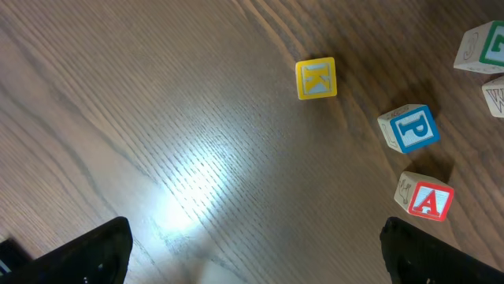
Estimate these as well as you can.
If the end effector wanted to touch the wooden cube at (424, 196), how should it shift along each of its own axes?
right by 13.8 cm, then down by 5.7 cm, then forward by 9.5 cm
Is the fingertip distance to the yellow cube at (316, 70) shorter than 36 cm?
yes
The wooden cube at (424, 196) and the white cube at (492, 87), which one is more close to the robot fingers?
the wooden cube
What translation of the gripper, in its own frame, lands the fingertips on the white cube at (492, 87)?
right by 19.1 cm, then up by 2.2 cm, then forward by 13.1 cm
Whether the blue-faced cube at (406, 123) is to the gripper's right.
yes
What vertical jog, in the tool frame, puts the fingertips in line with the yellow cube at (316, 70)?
up by 3.5 cm
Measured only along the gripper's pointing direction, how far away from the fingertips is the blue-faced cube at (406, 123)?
approximately 11.4 cm
